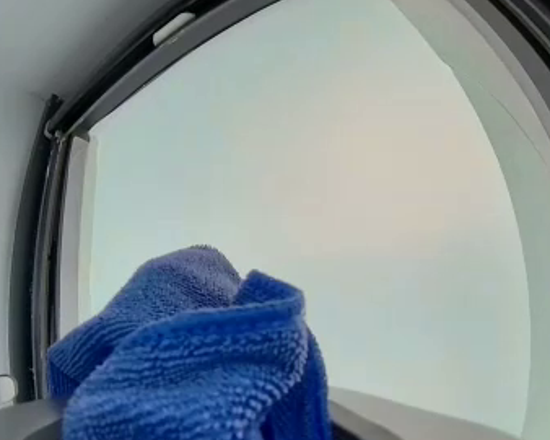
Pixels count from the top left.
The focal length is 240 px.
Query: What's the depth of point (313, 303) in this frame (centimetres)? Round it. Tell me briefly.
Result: Approximately 25 cm.
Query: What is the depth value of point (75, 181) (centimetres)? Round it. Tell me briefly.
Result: It's about 45 cm away.
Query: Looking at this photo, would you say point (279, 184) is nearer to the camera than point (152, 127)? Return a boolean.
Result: True
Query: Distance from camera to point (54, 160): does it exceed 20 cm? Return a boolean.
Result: True
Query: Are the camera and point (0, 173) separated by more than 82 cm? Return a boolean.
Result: False
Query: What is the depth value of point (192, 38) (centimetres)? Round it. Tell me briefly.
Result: The camera is 41 cm from point (192, 38).
